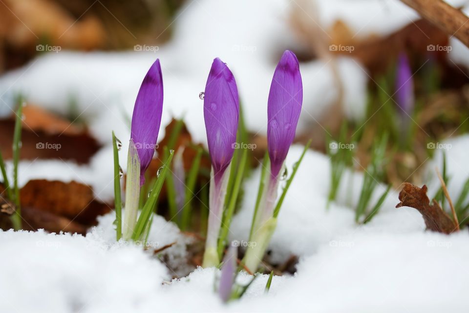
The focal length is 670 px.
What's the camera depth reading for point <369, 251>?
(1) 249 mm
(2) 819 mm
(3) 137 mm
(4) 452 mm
(1)
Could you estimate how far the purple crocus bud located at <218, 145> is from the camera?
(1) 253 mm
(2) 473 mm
(1)
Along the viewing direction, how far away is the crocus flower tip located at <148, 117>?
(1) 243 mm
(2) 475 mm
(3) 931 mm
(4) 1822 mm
(1)
